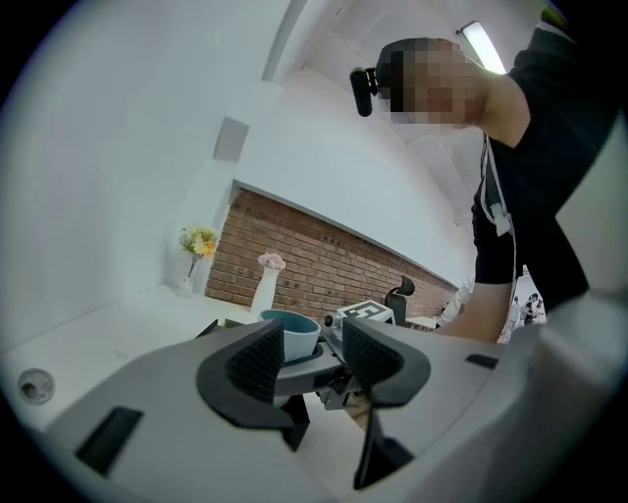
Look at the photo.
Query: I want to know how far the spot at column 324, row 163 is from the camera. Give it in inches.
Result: It's 39 in away.
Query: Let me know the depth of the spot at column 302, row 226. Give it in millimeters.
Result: It's about 1039 mm away.
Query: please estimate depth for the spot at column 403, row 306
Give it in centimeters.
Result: The depth is 116 cm.
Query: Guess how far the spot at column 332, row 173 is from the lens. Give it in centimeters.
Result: Its depth is about 102 cm.
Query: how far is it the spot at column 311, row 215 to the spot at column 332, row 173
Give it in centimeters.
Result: roughly 35 cm
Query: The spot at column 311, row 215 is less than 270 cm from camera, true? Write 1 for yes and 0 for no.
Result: 1
